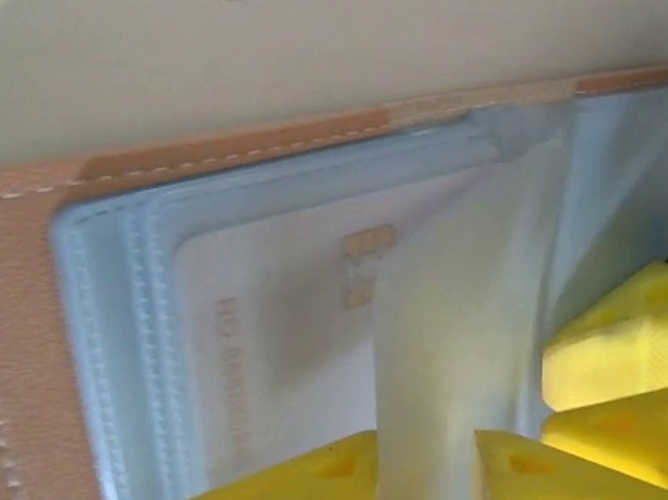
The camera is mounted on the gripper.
how far till the fingertips are even with the pale credit card at <285, 319>
(Unit: mm) Just the number. 7
Is the gripper currently to the right of the pale credit card at <285, 319>, so that it must move left? Write 1 for yes and 0 for no. 1
